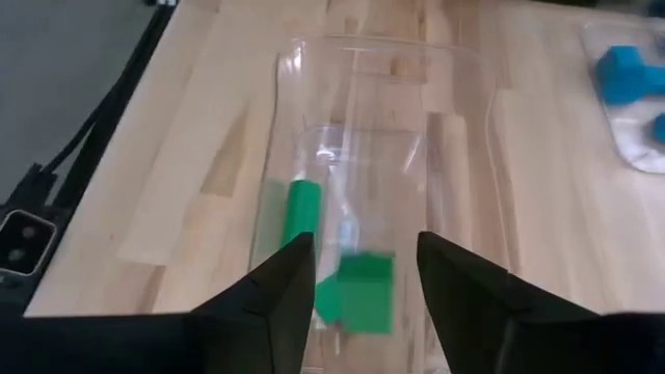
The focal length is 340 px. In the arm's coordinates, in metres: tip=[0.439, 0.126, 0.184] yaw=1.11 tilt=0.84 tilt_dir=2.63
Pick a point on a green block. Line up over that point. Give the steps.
Green block: at (358, 294)
Where the gripper would land: (340, 317)
Error right in the image ≈ 0.015 m
Error up in the image ≈ 0.017 m
Image right, in the arm's axes = (cos(yaw), sin(yaw)) = (cos(1.11), sin(1.11)) = (0.445, 0.896)
Image up, in the arm's axes = (-sin(yaw), cos(yaw)) = (-0.896, 0.445)
Move = error right * image right + error up * image up = 0.015 * (0.445, 0.896) + 0.017 * (-0.896, 0.445) = (-0.009, 0.021) m
New position = tip + move = (0.439, 0.126) + (-0.009, 0.021) = (0.430, 0.147) m
Distance to move = sqrt((-0.009)^2 + 0.021^2) = 0.023 m
Already lined up (within 0.02 m)? 0.023 >= 0.02, so no
